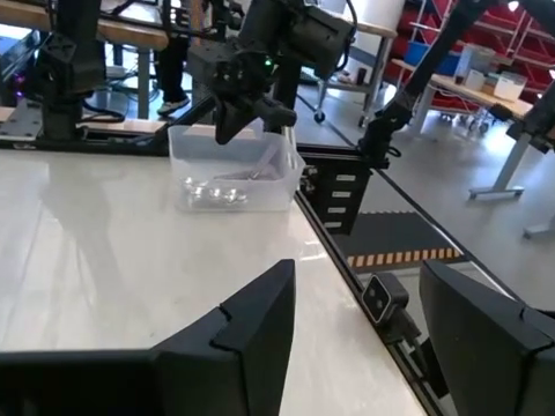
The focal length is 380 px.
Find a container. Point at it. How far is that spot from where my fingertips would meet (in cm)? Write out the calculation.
Where the fingertips would meet: at (358, 277), depth ≈ 11.0 cm
Container: at (216, 180), depth ≈ 54.3 cm
Ahead = object depth − fingertip depth = 54.3 − 11.0 = 43.3 cm
Right of the fingertips ≈ -16.5 cm
Down from the fingertips ≈ -6.4 cm
Straight-line distance = √(ahead² + right² + down²) = √(43.3² + (-16.5)² + (-6.4)²) = 46.8 cm
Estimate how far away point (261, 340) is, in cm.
6.9
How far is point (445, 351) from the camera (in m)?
0.088
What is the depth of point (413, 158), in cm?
340.6
